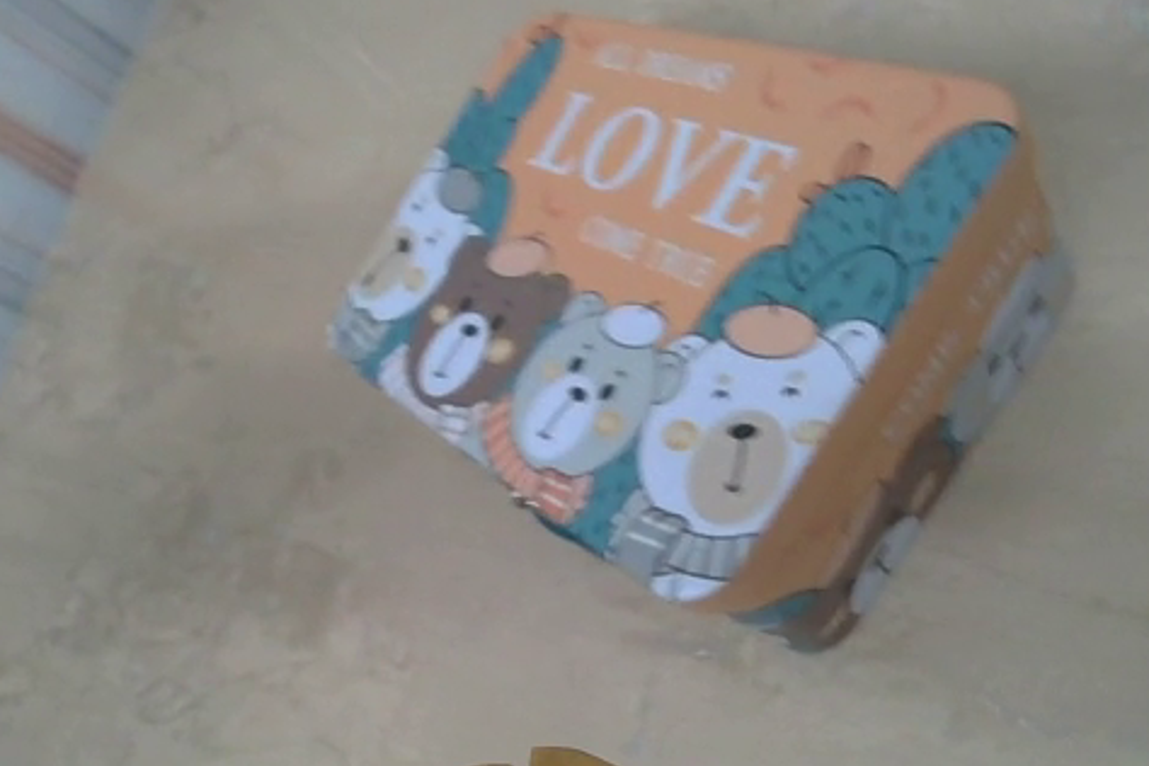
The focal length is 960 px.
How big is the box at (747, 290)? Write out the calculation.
Actual size ≈ 18.4 cm
Opposite edges: (465, 103), (973, 439)
Apparent size = √((973 − 465)² + (439 − 103)²) = 609 px
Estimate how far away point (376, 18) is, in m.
0.52
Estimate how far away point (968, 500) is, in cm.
24.3
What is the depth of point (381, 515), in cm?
37.8
